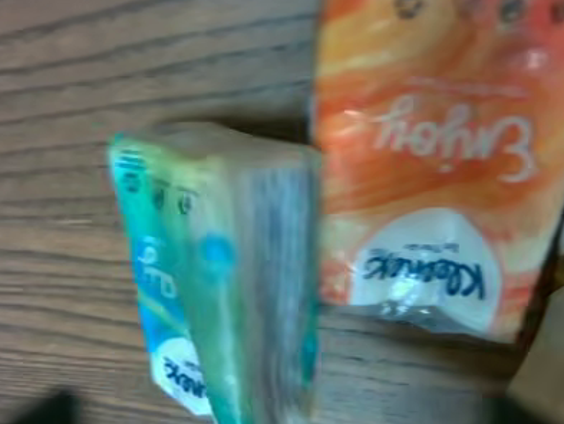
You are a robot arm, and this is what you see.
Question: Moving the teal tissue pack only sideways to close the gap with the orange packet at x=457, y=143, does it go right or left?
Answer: right

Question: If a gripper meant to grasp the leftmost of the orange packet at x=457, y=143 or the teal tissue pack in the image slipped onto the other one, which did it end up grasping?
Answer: the orange packet

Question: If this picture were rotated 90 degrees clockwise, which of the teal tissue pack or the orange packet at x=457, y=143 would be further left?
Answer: the teal tissue pack

